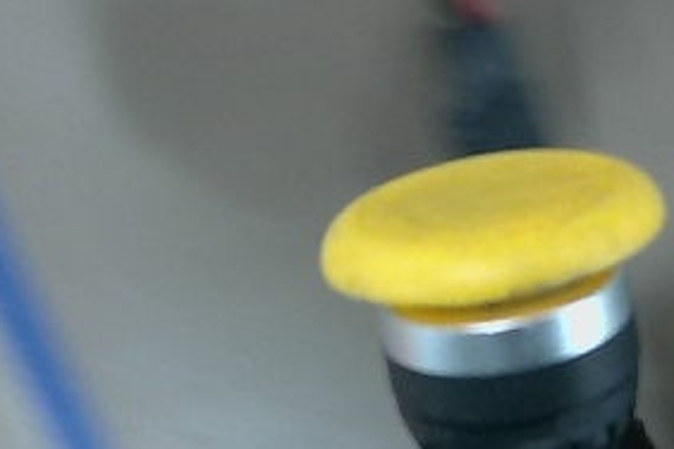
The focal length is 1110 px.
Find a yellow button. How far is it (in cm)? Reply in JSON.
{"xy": [512, 223], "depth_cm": 12.4}
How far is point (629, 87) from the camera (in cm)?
24.3
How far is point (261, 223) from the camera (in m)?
0.237
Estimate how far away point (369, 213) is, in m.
0.134
